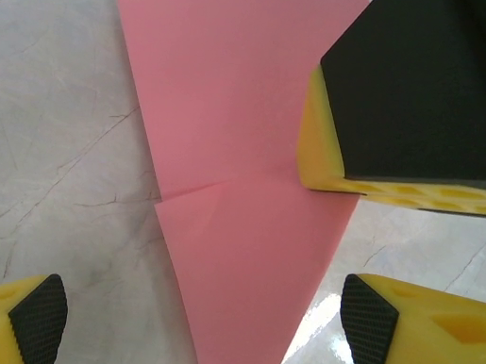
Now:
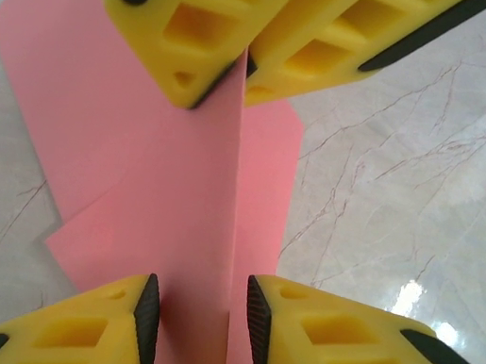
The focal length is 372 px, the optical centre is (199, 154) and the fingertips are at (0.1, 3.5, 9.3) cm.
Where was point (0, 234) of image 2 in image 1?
[92, 141]
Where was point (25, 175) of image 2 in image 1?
[117, 104]
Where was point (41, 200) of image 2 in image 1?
[127, 127]
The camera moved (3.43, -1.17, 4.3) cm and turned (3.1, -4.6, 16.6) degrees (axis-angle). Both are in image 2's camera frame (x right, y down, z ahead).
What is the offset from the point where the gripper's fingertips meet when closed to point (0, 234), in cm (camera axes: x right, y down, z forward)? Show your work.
In image 1: (92, 141)
Lens distortion: small
Corrected for the turn = (92, 141) rotated by (-3.1, 4.6, -16.6) degrees = (127, 187)
Parallax in x = 127 - 0 = 127 px
Pixels from centre = 127 - 199 = -72 px
Depth = (focal length · move right - pixels from centre · move ahead) / parallax = (372 · 3.43 - (-72) · 4.3) / 127 = (1275.96 - (-309.6)) / 127 = 1585.56 / 127 = 12.5 cm
Right of the camera = (x - centre x) · depth / focal length = (0 - 199) · 12.5 / 372 = -6.7 cm
Down from the camera = (y - centre y) · depth / focal length = (234 - 154) · 12.5 / 372 = 2.7 cm
From the fingertips = (right, down, depth) - fingertips = (-6.7, 2.7, 12.5) - (0.1, 3.5, 9.3) = (-6.8, -0.8, 3.2) cm
Between the fingers? no
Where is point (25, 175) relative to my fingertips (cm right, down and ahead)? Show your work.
In image 1: (117, 104)
Lens distortion: small
Corrected for the turn = (117, 104) rotated by (-3.1, 4.6, -16.6) degrees = (140, 145)
Parallax in x = 140 - 25 = 115 px
Pixels from centre = 140 - 199 = -59 px
Depth = (focal length · move right - pixels from centre · move ahead) / parallax = (372 · 3.43 - (-59) · 4.3) / 115 = (1275.96 - (-253.7)) / 115 = 1529.66 / 115 = 13.3 cm
Right of the camera = (x - centre x) · depth / focal length = (25 - 199) · 13.3 / 372 = -6.2 cm
Down from the camera = (y - centre y) · depth / focal length = (175 - 154) · 13.3 / 372 = 0.8 cm
From the fingertips = (right, down, depth) - fingertips = (-6.2, 0.8, 13.3) - (0.1, 3.5, 9.3) = (-6.3, -2.7, 4.0) cm
Between the fingers? no
